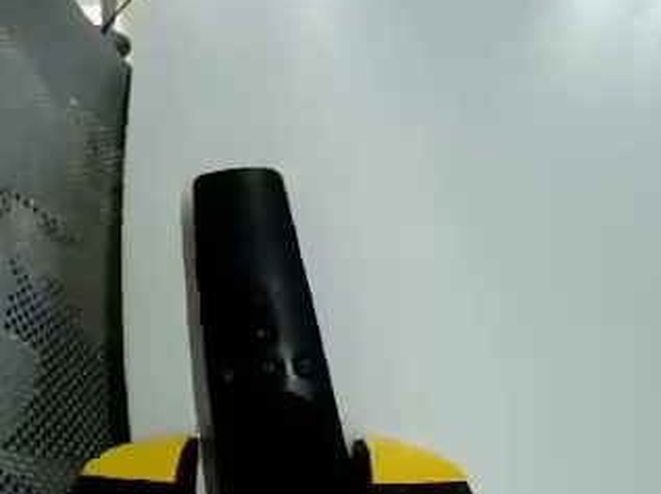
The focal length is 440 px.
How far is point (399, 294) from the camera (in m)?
0.158
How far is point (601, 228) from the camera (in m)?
0.172
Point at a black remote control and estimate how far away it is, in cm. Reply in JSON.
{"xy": [278, 461], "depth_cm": 10.5}
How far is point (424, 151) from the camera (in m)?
0.204
